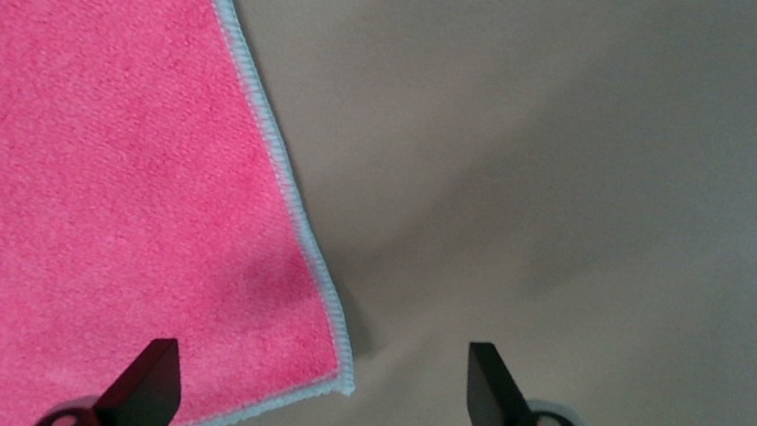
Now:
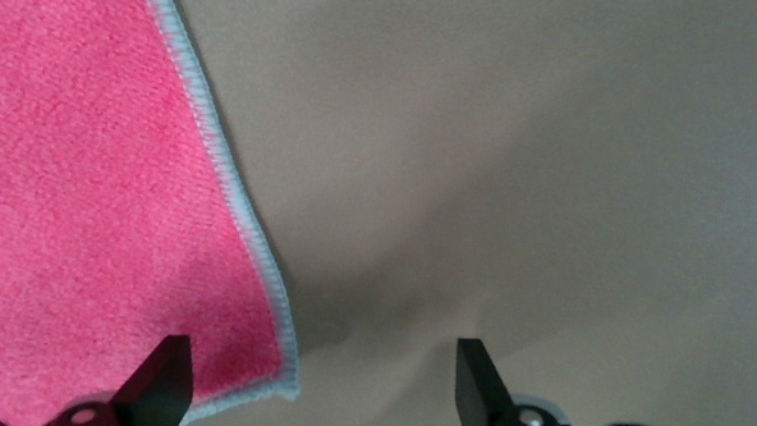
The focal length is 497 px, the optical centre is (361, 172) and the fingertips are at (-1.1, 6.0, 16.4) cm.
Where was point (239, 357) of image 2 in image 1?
[302, 359]
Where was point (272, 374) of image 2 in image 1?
[331, 375]
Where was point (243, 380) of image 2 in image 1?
[306, 379]
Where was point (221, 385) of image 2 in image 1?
[288, 383]
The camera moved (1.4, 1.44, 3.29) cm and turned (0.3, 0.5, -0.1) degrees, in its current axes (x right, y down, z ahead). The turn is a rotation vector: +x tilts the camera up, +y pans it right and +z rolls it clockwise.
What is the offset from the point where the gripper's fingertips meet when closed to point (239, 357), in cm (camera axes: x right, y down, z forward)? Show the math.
In image 1: (302, 359)
Lens distortion: small
With the camera's turn undone = (302, 359) rotated by (-0.3, -0.5, 0.1) degrees = (297, 362)
Parallax in x = 297 − 239 = 58 px
Pixels from centre = 297 − 361 = -64 px
Depth = (focal length × move right − pixels from centre × move ahead) / parallax = (497 × 1.4 − (-64) × 3.29) / 58 = (695.8 − (-210.56)) / 58 = 906.36 / 58 = 15.6 cm
Right of the camera = (x − centre x) × depth / focal length = (239 − 361) × 15.6 / 497 = -3.8 cm
Down from the camera = (y − centre y) × depth / focal length = (357 − 172) × 15.6 / 497 = 5.8 cm
From the fingertips = (right, down, depth) − fingertips = (-3.8, 5.8, 15.6) − (-1.1, 6.0, 16.4) = (-2.7, -0.2, -0.8) cm
Between the fingers? maybe
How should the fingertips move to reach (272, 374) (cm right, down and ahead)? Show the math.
In image 1: (331, 375)
Lens distortion: small
With the camera's turn undone = (331, 375) rotated by (-0.3, -0.5, 0.1) degrees = (326, 378)
Parallax in x = 326 − 272 = 54 px
Pixels from centre = 326 − 361 = -35 px
Depth = (focal length × move right − pixels from centre × move ahead) / parallax = (497 × 1.4 − (-35) × 3.29) / 54 = (695.8 − (-115.15)) / 54 = 810.95 / 54 = 15.0 cm
Right of the camera = (x − centre x) × depth / focal length = (272 − 361) × 15.0 / 497 = -2.7 cm
Down from the camera = (y − centre y) × depth / focal length = (374 − 172) × 15.0 / 497 = 6.1 cm
From the fingertips = (right, down, depth) − fingertips = (-2.7, 6.1, 15.0) − (-1.1, 6.0, 16.4) = (-1.6, 0.1, -1.4) cm
Between the fingers? yes
